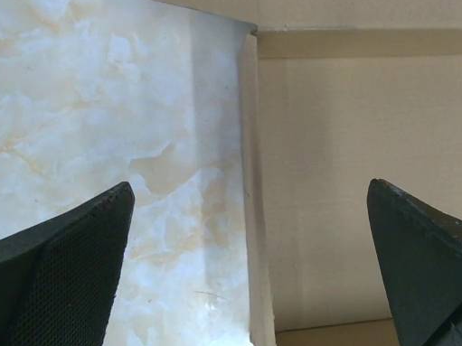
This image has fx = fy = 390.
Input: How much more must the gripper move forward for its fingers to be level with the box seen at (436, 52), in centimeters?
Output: 13.0 cm
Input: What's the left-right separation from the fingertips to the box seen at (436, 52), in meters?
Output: 0.123 m to the right
